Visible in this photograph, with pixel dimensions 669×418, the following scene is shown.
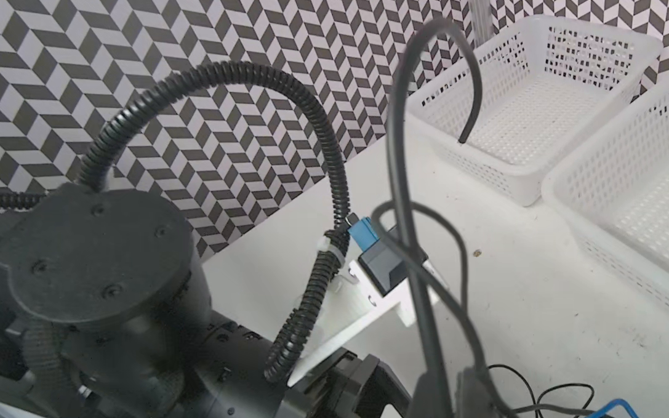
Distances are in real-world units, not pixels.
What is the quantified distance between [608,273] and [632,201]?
4.29 inches

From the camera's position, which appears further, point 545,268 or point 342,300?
point 545,268

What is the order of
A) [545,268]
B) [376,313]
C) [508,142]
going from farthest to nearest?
[508,142] → [545,268] → [376,313]

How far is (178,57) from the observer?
63.0 centimetres

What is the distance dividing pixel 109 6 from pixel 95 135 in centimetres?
16.3

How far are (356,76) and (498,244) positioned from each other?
40.1 centimetres

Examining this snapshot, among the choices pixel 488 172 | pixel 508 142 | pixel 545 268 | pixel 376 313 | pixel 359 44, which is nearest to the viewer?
pixel 376 313

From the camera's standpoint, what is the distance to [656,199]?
1.535 ft

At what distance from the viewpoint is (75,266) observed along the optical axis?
18.4 cm

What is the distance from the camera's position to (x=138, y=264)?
18.5 cm

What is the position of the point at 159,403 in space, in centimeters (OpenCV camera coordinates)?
(-7.3, 7.9, 21.6)

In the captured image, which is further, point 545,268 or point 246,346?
point 545,268

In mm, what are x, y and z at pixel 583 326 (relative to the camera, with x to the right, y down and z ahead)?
(274, 123, 422)

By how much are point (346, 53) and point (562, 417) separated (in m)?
0.605

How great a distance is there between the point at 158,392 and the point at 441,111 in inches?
23.05

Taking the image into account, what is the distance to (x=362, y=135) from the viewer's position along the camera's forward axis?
825mm

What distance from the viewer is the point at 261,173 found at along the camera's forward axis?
2.537ft

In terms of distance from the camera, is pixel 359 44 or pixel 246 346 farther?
pixel 359 44

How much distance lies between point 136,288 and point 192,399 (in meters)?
0.068

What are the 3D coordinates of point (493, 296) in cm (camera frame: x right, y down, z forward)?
(20.0, 10.2, 49.7)

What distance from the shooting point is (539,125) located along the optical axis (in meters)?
0.651

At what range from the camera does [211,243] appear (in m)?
0.793

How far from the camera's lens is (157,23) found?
601 millimetres
